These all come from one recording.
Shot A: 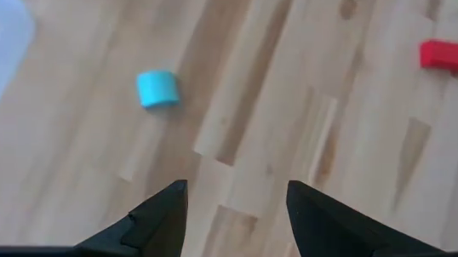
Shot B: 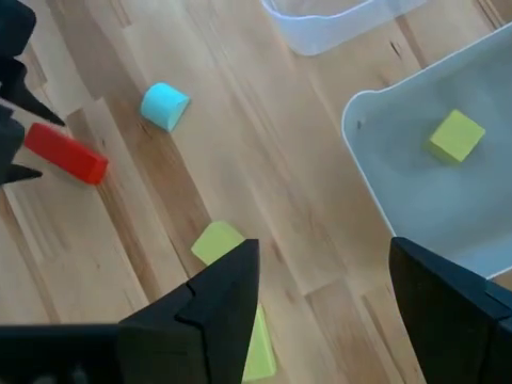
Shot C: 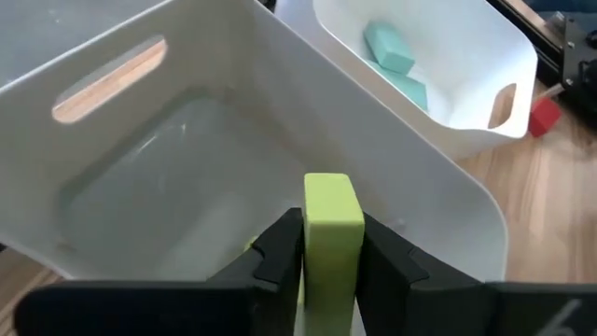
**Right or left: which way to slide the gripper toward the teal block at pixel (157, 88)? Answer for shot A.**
That's left.

